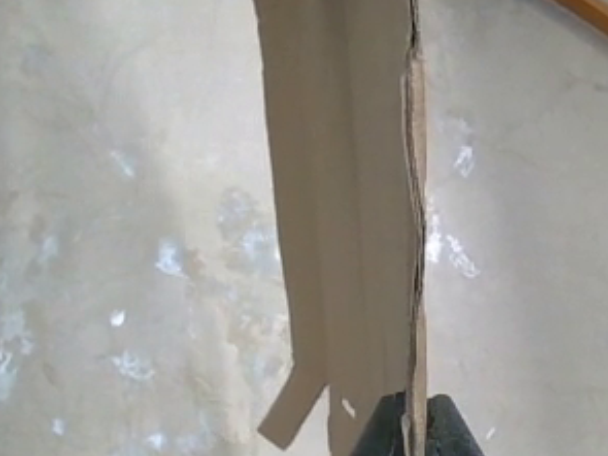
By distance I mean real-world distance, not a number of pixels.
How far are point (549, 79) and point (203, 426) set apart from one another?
1.173 feet

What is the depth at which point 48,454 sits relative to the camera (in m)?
0.463

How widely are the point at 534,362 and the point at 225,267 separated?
0.683 feet

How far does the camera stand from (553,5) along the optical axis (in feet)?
2.083

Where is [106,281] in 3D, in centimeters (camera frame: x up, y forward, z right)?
(-3.4, 50.8, -11.7)

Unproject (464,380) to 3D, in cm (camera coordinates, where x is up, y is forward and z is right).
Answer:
(-9.7, 50.3, 10.2)

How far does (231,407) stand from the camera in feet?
1.586

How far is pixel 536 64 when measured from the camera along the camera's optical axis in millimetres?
610

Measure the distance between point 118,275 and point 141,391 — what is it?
73 mm

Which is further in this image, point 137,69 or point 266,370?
point 137,69

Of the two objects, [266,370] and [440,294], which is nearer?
[266,370]

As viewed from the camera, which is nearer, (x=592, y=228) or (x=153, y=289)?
(x=153, y=289)

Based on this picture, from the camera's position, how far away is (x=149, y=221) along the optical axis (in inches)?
20.74

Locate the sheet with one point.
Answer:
[363, 135]

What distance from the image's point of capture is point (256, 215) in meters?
0.536

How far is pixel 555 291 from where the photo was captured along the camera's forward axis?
535 millimetres

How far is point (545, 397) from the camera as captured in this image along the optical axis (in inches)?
19.81

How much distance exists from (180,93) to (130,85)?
0.032m
